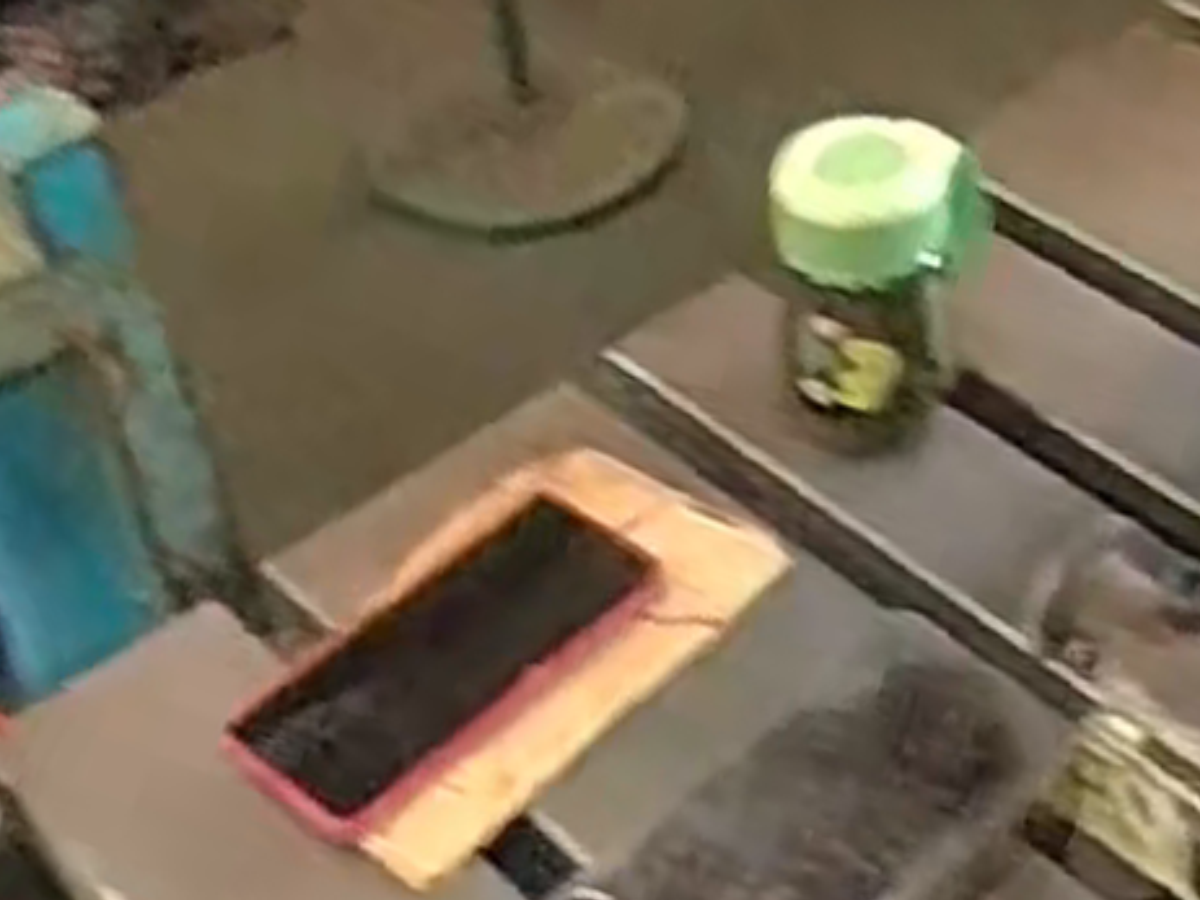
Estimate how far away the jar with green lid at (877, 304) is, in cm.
80.6
